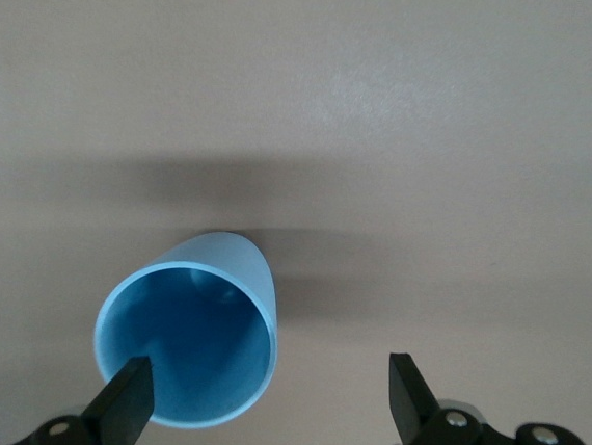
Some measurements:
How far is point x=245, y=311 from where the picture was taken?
10.3 inches.

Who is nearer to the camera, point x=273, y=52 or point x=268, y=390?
Point x=273, y=52.

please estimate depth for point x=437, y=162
9.8 inches.

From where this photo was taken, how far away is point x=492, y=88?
9.4 inches.

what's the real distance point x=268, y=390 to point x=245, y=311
2.7 inches.

